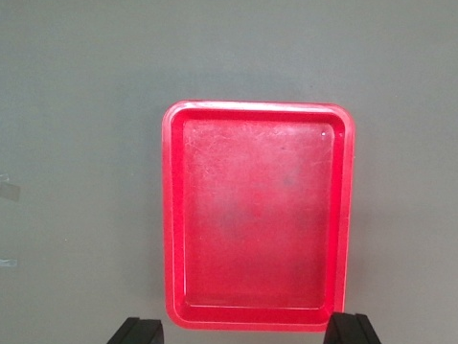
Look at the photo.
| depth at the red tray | 546 mm. |
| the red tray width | 262 mm. |
